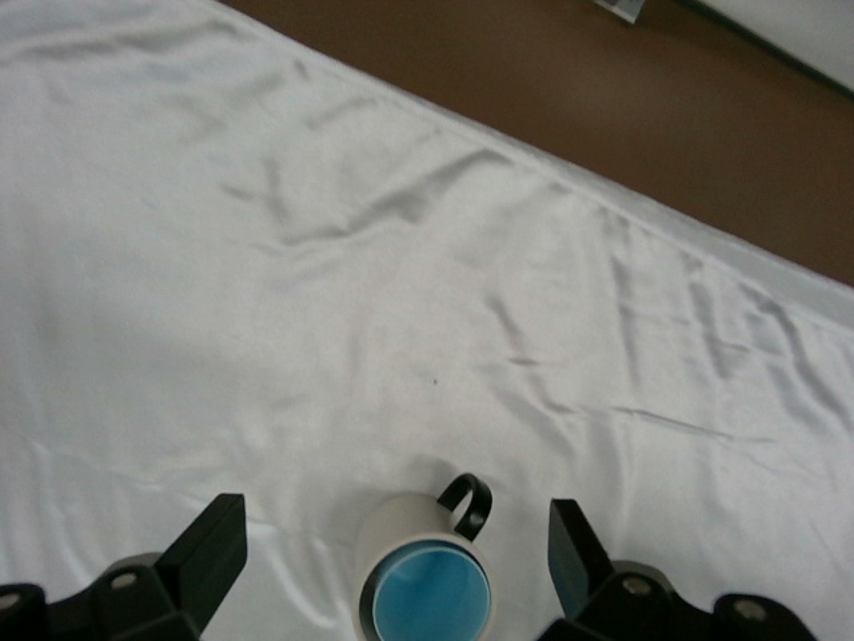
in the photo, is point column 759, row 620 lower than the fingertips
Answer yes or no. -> Yes
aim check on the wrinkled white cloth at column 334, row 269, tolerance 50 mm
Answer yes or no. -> No
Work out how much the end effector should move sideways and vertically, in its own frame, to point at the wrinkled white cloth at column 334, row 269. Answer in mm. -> 64 mm left, then 85 mm up
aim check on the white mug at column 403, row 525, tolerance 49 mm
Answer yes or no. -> No
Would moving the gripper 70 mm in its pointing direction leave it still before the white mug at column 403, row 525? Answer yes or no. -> Yes
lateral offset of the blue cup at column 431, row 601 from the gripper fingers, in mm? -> 10 mm right
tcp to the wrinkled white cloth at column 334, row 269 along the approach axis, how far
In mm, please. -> 240 mm
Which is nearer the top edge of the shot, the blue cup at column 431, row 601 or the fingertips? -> The fingertips
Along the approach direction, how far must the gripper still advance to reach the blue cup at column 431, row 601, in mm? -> 159 mm
